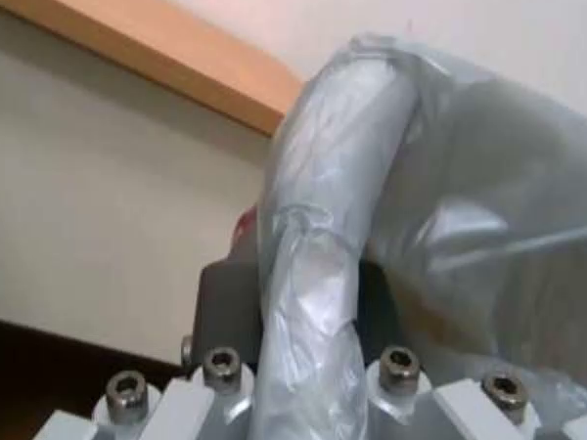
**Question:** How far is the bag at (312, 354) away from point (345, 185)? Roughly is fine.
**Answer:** My estimate is 3 cm.

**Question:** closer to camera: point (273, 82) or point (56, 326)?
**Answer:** Closer: point (56, 326)

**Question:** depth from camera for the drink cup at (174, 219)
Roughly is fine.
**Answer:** I'd need a view that shows the drink cup, and this one doesn't.

